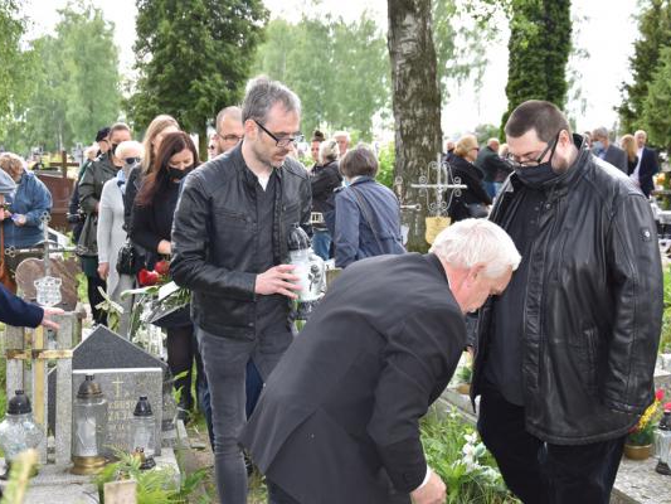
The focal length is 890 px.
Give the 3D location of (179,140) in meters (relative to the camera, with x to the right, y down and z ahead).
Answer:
(-0.95, -0.67, 5.40)

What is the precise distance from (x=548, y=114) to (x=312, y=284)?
1169mm

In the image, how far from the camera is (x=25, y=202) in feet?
28.1

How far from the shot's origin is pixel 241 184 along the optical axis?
374 centimetres

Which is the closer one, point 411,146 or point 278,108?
point 278,108

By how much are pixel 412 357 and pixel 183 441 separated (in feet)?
10.6

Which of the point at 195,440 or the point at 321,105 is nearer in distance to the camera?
the point at 195,440

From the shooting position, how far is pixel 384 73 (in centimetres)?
5751

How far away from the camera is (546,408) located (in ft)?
11.2

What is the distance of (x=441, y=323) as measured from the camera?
2404mm

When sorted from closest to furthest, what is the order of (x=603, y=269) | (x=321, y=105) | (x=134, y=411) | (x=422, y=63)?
(x=603, y=269) < (x=134, y=411) < (x=422, y=63) < (x=321, y=105)

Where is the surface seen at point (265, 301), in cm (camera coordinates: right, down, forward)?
(-30, 21, 382)

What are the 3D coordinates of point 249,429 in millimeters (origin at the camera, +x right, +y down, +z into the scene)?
(-259, 536, 2697)

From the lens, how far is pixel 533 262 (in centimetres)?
345

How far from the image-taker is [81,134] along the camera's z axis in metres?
58.8

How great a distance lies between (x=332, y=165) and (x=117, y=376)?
5252mm

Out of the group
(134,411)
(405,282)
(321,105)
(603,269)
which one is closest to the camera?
(405,282)

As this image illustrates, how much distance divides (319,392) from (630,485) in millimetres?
2586

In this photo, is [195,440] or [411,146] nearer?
[195,440]

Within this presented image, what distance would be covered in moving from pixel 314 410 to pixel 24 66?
904 inches

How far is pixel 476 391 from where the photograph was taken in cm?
382

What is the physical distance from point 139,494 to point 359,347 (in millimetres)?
2076

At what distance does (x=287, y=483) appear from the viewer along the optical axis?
8.33 feet
